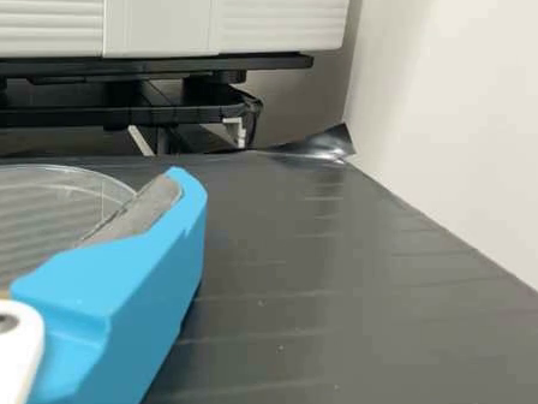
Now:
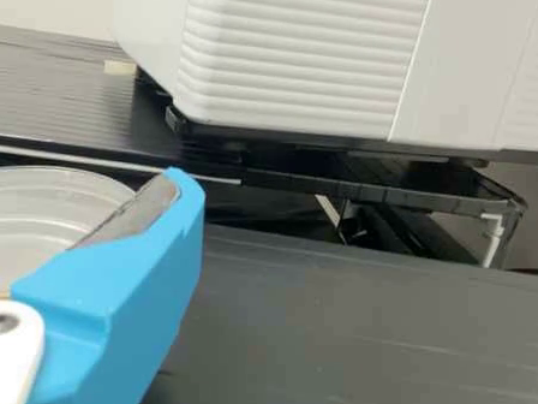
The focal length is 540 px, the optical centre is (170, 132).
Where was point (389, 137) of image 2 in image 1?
[104, 52]
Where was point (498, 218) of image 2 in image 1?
[239, 121]
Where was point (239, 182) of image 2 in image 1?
out of view
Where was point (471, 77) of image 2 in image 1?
out of view
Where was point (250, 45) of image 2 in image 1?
out of view
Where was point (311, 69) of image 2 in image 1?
out of view
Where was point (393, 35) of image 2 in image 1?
out of view
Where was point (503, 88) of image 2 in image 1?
out of view
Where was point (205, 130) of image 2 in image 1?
out of view
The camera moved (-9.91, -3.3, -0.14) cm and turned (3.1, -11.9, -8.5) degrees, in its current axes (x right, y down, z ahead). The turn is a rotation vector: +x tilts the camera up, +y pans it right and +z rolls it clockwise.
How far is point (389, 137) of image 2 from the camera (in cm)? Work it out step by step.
Match in image 1: (104, 52)
Lens distortion: small
Without the rotation = (104, 52) rotated by (-3.1, 11.9, 8.5) degrees = (227, 81)
Parallax in x = 227 - 389 = -162 px
Pixels from centre = 227 - 170 = 57 px
Depth = (focal length × move right - pixels from centre × move ahead) / parallax = (540 × (-9.91) - 57 × (-0.14)) / (-162) = (-5351.4 - (-7.98)) / (-162) = -5343.42 / (-162) = 33.0 cm
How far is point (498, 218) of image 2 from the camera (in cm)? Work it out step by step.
Match in image 1: (239, 121)
Lens distortion: small
Without the rotation = (239, 121) rotated by (-3.1, 11.9, 8.5) degrees = (356, 170)
Parallax in x = 356 - 498 = -142 px
Pixels from centre = 356 - 170 = 186 px
Depth = (focal length × move right - pixels from centre × move ahead) / parallax = (540 × (-9.91) - 186 × (-0.14)) / (-142) = (-5351.4 - (-26.04)) / (-142) = -5325.36 / (-142) = 37.5 cm
